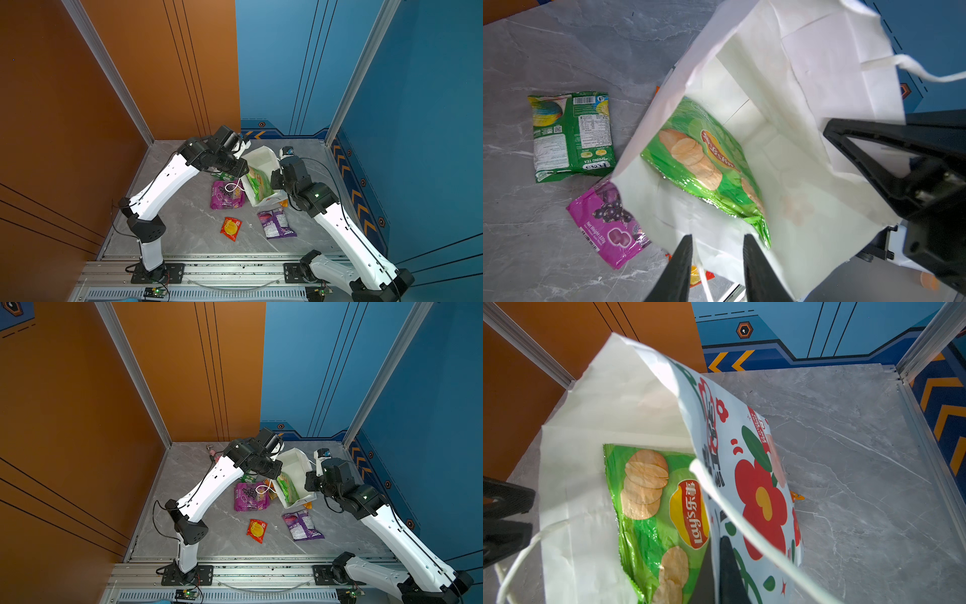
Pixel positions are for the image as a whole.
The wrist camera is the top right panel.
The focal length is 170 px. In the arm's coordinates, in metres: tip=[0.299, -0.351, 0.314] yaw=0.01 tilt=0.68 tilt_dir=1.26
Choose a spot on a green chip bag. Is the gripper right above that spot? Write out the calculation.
Green chip bag: pixel (705, 168)
Where the gripper would land: (701, 222)
Offset right in the picture ≈ 0.005 m
Offset up in the picture ≈ 0.044 m
Picture right, in the arm's axes = (cos(yaw), sin(yaw)) = (cos(0.01), sin(0.01)) = (1.000, 0.010)
Picture up, in the arm's axes = (-sin(yaw), cos(yaw)) = (-0.010, 1.000)
Move = offset right × picture right + offset up × picture up = 0.005 × (1.000, 0.010) + 0.044 × (-0.010, 1.000) = (0.005, 0.044) m
New position = tip + move = (0.299, -0.351) + (0.005, 0.044) = (0.304, -0.307) m
Distance to move = √(0.005² + 0.044²) = 0.044 m
Lined up (within 0.02 m)? 0.044 ≥ 0.02, so no
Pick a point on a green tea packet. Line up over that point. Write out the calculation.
Green tea packet: pixel (571, 135)
Where the gripper would land: (701, 222)
Offset right in the picture ≈ -0.209 m
Offset up in the picture ≈ 0.108 m
Picture right, in the arm's axes = (cos(yaw), sin(yaw)) = (cos(0.01), sin(0.01)) = (1.000, 0.010)
Picture up, in the arm's axes = (-sin(yaw), cos(yaw)) = (-0.010, 1.000)
Move = offset right × picture right + offset up × picture up = -0.209 × (1.000, 0.010) + 0.108 × (-0.010, 1.000) = (-0.210, 0.106) m
New position = tip + move = (0.299, -0.351) + (-0.210, 0.106) = (0.089, -0.245) m
Distance to move = √((-0.210)² + 0.106²) = 0.235 m
Lined up before the move (within 0.02 m)? 0.235 ≥ 0.02, so no
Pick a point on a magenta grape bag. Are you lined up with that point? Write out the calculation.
Magenta grape bag: pixel (611, 224)
Where the gripper would land: (701, 222)
Offset right in the picture ≈ -0.123 m
Offset up in the picture ≈ -0.038 m
Picture right, in the arm's axes = (cos(yaw), sin(yaw)) = (cos(0.01), sin(0.01)) = (1.000, 0.010)
Picture up, in the arm's axes = (-sin(yaw), cos(yaw)) = (-0.010, 1.000)
Move = offset right × picture right + offset up × picture up = -0.123 × (1.000, 0.010) + (-0.038) × (-0.010, 1.000) = (-0.123, -0.039) m
New position = tip + move = (0.299, -0.351) + (-0.123, -0.039) = (0.176, -0.390) m
Distance to move = √((-0.123)² + (-0.039)²) = 0.129 m
Lined up (within 0.02 m)? 0.129 ≥ 0.02, so no
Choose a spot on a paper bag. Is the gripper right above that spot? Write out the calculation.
Paper bag: pixel (809, 65)
Where the gripper would land: (701, 222)
Offset right in the picture ≈ 0.063 m
Offset up in the picture ≈ 0.105 m
Picture right, in the arm's axes = (cos(yaw), sin(yaw)) = (cos(0.01), sin(0.01)) = (1.000, 0.010)
Picture up, in the arm's axes = (-sin(yaw), cos(yaw)) = (-0.010, 1.000)
Move = offset right × picture right + offset up × picture up = 0.063 × (1.000, 0.010) + 0.105 × (-0.010, 1.000) = (0.062, 0.106) m
New position = tip + move = (0.299, -0.351) + (0.062, 0.106) = (0.361, -0.245) m
Distance to move = √(0.062² + 0.106²) = 0.123 m
Lined up (within 0.02 m)? 0.123 ≥ 0.02, so no
